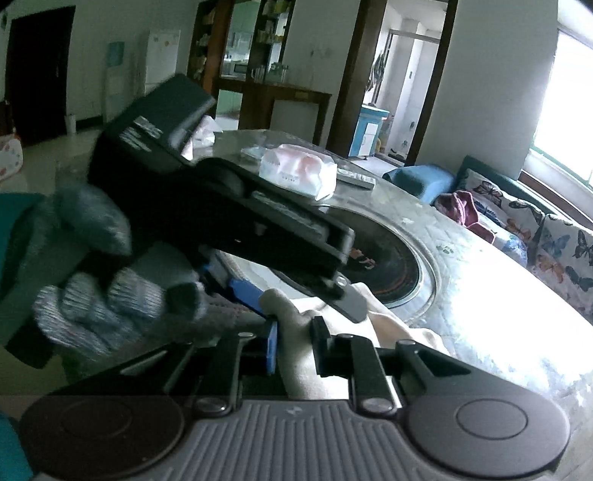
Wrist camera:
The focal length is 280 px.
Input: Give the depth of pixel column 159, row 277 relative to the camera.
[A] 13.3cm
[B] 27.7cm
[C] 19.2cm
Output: A
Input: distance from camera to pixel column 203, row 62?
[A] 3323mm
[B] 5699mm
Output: A
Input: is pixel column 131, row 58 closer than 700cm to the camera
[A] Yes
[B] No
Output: A
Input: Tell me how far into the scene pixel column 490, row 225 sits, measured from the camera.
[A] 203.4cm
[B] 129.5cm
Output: B
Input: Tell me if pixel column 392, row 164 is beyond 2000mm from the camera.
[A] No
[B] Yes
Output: B
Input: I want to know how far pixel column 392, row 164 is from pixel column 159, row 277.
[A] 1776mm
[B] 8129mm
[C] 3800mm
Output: C
